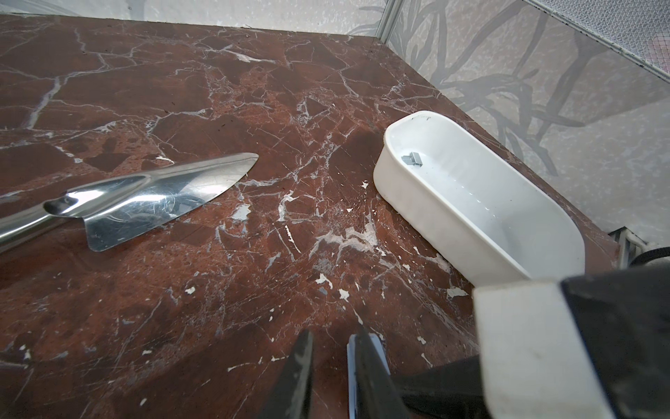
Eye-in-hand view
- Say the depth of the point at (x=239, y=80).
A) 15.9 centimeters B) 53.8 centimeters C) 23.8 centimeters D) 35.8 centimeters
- D)
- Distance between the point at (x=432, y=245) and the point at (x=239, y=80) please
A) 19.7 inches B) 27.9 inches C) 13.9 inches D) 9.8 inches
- C)
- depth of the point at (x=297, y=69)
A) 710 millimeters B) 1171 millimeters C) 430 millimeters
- C)
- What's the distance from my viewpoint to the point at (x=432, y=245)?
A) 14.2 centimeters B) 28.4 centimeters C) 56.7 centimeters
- B)
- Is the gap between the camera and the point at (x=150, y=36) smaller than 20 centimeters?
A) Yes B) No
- B)
